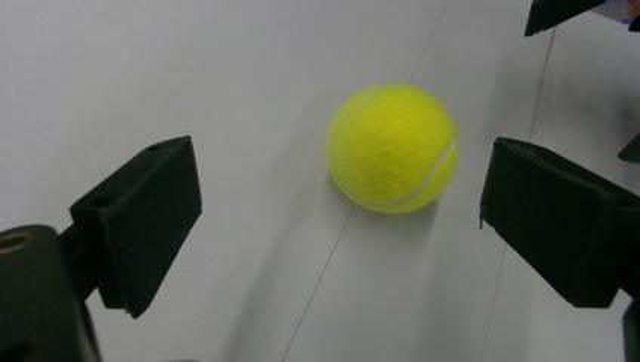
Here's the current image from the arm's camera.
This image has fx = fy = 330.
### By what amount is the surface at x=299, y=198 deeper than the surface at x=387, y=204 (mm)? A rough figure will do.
34 mm

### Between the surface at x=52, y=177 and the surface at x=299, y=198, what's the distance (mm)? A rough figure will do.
136 mm

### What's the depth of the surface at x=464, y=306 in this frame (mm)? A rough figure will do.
177 mm

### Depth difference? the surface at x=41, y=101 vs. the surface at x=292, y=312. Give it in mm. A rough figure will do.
31 mm

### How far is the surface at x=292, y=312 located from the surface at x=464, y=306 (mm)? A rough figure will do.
93 mm

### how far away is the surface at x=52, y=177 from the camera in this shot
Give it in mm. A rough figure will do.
178 mm

